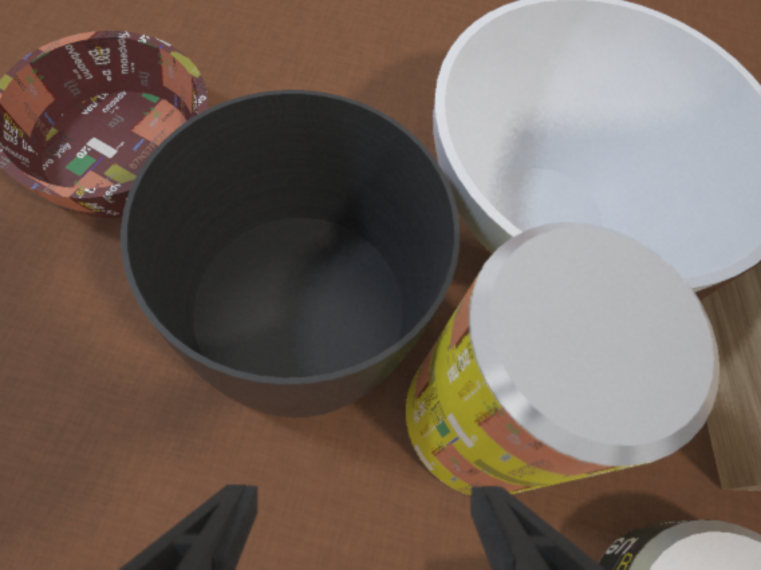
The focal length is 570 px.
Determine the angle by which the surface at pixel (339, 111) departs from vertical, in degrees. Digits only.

0

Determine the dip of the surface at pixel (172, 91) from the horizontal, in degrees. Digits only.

73

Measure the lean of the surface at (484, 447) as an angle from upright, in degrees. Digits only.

0

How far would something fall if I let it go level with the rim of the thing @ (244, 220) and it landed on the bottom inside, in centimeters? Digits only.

8.4

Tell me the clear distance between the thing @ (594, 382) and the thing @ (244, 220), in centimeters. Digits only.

0.5

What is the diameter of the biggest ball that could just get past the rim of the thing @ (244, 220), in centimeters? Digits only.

10.9

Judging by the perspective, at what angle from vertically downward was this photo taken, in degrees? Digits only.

24

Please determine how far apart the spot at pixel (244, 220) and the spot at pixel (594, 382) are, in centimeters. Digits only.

18.4

